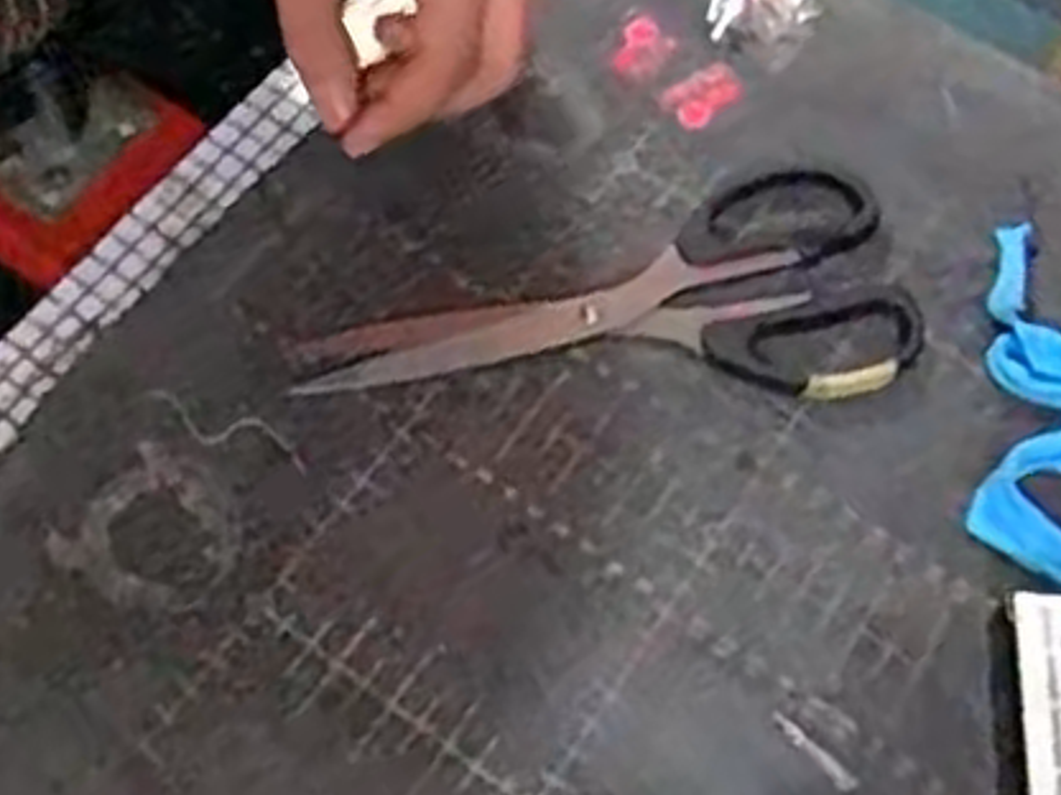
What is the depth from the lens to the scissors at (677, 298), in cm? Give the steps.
Opposite edges: (299, 349), (918, 358)
Real span parallel to the image plane ≈ 20.6 cm
Apparent span = √((918 − 299)² + (358 − 349)²) = 619 px
Focal length ≈ 1620 px
Distance = focal length × real span ÷ apparent span = 1620 × 20.6 ÷ 619 = 53.9 cm
